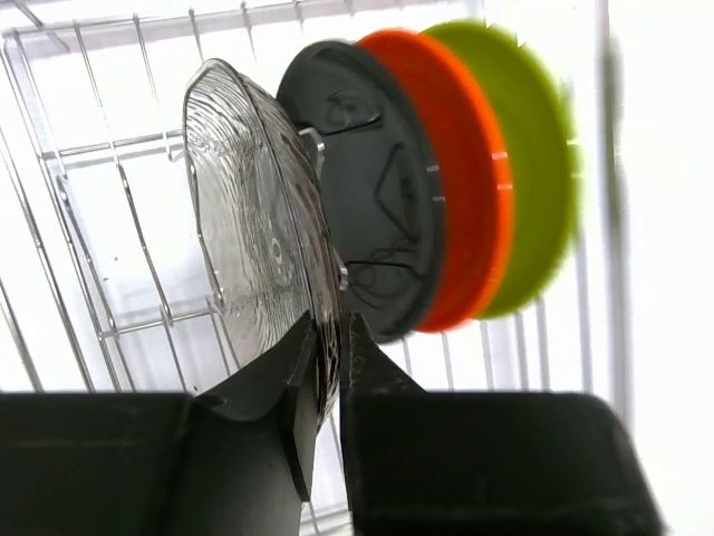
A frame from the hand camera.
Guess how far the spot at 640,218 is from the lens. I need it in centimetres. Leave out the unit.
34.8
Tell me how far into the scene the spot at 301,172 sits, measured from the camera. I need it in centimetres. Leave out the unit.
13.7
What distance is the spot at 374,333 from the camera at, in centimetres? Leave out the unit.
22.4
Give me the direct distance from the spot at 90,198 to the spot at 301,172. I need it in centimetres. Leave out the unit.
20.1
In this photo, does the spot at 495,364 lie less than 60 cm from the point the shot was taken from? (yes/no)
Yes
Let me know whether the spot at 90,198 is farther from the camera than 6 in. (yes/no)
Yes
